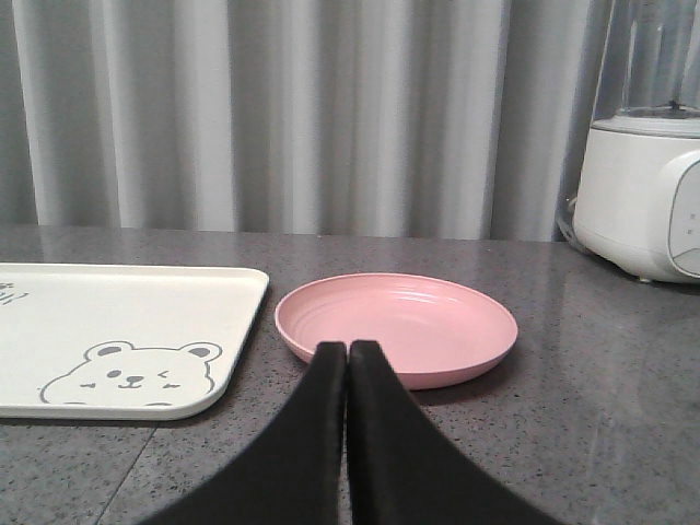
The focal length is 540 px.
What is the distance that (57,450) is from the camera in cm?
32.0

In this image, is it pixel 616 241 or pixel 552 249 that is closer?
pixel 616 241

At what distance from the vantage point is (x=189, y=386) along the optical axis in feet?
1.25

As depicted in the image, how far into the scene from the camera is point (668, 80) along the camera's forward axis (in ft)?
2.10

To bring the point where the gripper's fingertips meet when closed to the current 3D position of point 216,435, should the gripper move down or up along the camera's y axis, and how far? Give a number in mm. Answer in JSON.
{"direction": "down", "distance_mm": 86}

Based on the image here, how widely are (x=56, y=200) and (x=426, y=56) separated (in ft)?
1.89

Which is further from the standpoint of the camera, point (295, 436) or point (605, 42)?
point (605, 42)

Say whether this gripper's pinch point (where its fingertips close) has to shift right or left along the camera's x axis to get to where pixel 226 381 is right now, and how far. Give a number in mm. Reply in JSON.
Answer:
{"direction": "left", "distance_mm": 85}

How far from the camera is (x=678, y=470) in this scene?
315mm

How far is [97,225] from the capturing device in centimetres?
83.4

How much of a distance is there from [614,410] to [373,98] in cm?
52.0

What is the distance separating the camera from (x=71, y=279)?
57.7cm

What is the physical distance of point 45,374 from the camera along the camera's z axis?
0.39 m

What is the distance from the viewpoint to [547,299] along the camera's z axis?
1.865 feet

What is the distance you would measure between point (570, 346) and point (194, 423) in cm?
31.0

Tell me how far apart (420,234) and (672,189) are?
0.35 meters

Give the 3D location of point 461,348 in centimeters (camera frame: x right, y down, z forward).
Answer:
(8.8, 8.2, 43.6)

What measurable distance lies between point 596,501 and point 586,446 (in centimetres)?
4.9

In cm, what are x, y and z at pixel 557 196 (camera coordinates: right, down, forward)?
(30.2, -7.3, 80.1)

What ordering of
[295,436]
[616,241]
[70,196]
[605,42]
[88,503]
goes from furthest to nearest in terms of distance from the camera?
[70,196] > [605,42] > [616,241] > [88,503] > [295,436]

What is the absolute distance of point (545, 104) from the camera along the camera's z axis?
0.78 m

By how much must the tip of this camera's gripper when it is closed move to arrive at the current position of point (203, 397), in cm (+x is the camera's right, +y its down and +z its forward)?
(-9.5, 6.7, 23.0)

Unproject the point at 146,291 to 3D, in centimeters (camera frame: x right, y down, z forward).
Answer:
(-20.6, 4.6, 54.8)

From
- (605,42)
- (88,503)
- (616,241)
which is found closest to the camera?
(88,503)

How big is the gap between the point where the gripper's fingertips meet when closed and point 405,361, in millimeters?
305

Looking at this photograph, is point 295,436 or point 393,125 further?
point 393,125

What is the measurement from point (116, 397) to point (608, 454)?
1.027ft
